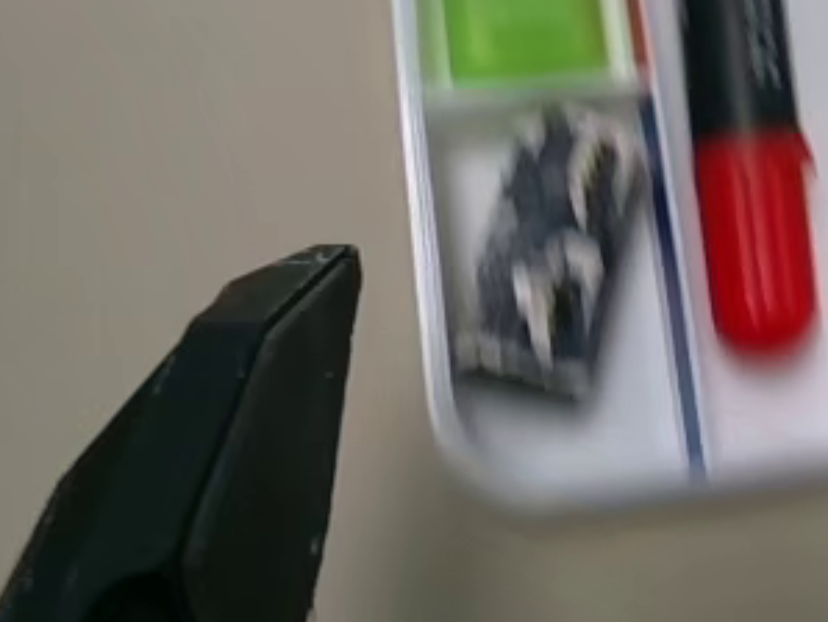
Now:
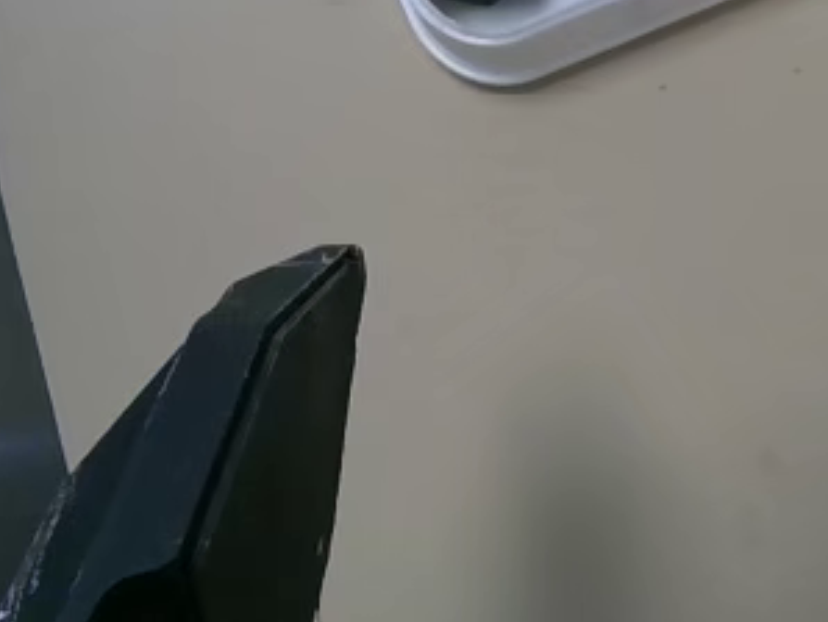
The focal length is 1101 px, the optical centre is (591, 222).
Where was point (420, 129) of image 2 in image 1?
[405, 533]
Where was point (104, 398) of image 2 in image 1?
out of view
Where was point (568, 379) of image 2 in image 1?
out of view
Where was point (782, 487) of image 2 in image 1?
out of view
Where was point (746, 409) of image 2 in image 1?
out of view
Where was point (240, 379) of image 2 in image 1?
on the gripper
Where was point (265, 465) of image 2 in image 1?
on the gripper
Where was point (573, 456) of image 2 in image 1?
out of view
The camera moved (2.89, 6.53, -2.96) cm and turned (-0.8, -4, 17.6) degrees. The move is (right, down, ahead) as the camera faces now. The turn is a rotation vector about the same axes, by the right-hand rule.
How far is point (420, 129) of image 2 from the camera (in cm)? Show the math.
In image 1: (405, 533)
Lens distortion: small
Corrected for the turn = (405, 533) rotated by (0.8, 4, -17.6) degrees = (582, 544)
Shift in y = 544 - 129 = 415 px
Pixels from centre = 544 - 222 = 322 px
Depth = (focal length · move down - pixels from centre · move ahead) / shift = (1101 · 6.53 - 322 · (-2.96)) / 415 = (7189.53 - (-953.12)) / 415 = 8142.65 / 415 = 19.6 cm
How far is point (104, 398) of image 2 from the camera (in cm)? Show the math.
In image 1: out of view, so can't triangulate
Estimated depth ≈ 18.3 cm
